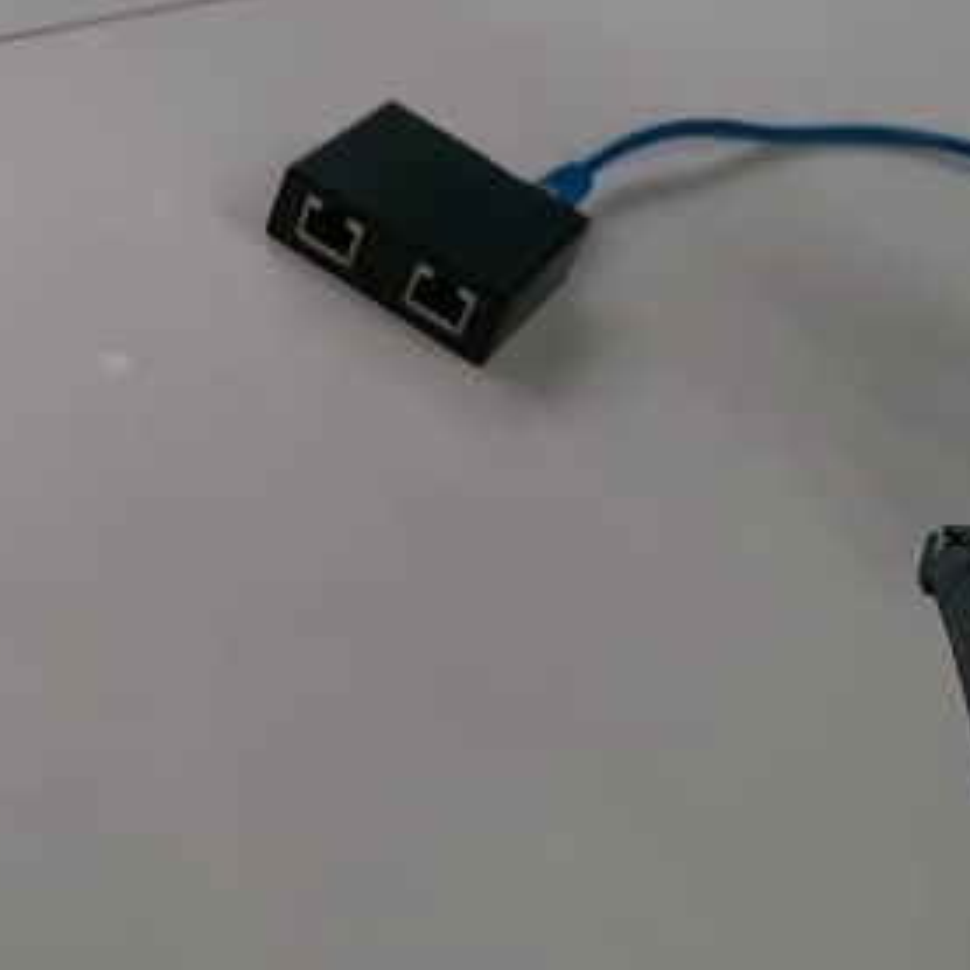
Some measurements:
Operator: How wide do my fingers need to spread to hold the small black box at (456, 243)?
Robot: Something like 57 millimeters.
